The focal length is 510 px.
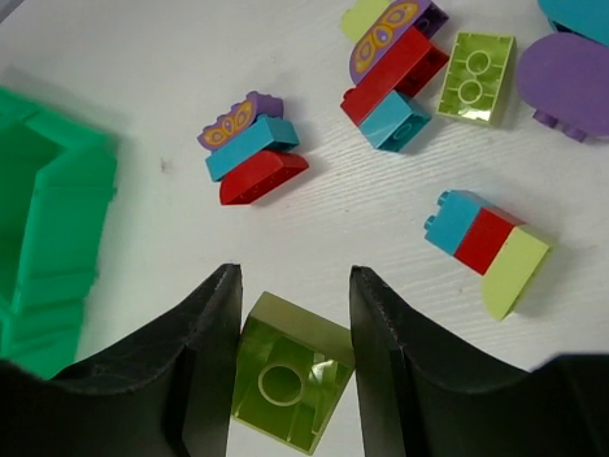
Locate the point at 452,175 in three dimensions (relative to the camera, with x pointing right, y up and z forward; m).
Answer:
(0.089, 0.032, 0.307)

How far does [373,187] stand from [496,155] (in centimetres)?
8.0

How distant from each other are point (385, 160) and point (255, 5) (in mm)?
164

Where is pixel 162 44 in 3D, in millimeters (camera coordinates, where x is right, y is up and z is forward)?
(-125, 162, 442)

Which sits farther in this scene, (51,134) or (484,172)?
(51,134)

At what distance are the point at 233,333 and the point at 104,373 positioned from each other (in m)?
0.06

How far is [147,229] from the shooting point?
0.46m

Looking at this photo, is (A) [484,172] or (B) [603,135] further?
(A) [484,172]

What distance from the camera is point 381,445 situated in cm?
9.6

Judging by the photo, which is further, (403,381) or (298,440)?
(298,440)

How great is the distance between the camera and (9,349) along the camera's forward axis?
1.484 ft

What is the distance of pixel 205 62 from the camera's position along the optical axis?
1.360 feet

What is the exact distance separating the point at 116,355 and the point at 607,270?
26.0 cm

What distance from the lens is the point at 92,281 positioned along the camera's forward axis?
0.51m

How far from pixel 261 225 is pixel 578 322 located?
219 millimetres

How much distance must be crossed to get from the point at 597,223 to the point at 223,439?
0.23m

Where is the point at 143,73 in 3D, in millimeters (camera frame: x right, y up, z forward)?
(-147, 142, 458)

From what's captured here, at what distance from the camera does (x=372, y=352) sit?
4.09 inches

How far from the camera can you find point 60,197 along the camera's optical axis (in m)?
0.44

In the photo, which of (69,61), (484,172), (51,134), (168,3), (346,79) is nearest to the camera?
(484,172)

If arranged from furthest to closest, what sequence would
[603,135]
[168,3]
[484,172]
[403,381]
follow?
[168,3]
[484,172]
[603,135]
[403,381]

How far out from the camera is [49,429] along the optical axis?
4.4cm

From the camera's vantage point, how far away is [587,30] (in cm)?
23.6
